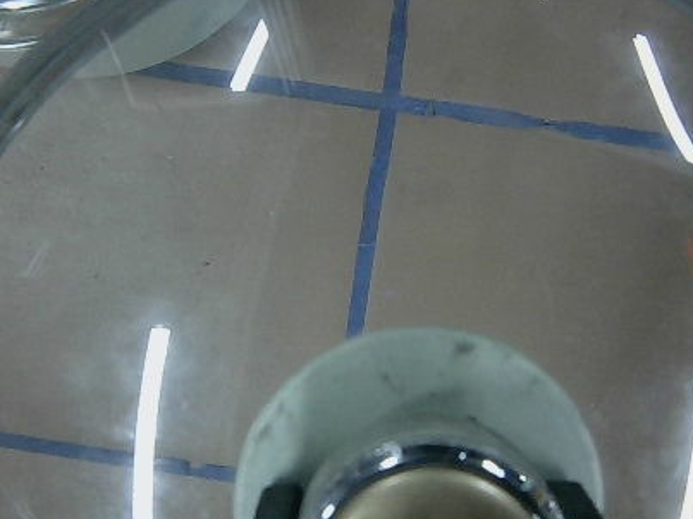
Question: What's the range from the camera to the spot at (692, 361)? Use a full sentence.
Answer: Seen from the camera, the spot at (692, 361) lies at a depth of 47.0cm.

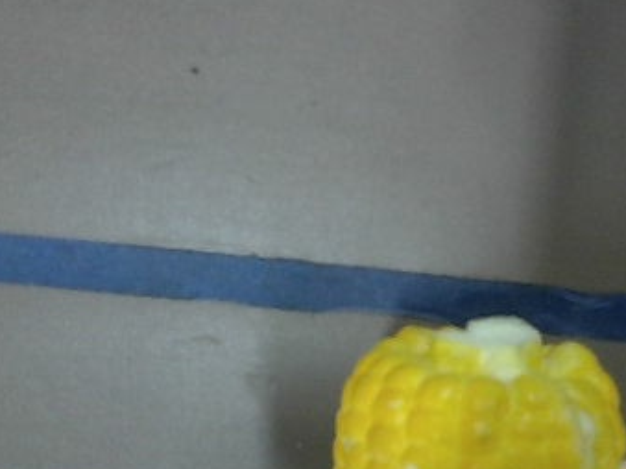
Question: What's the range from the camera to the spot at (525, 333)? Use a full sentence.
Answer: Seen from the camera, the spot at (525, 333) lies at a depth of 13.7cm.

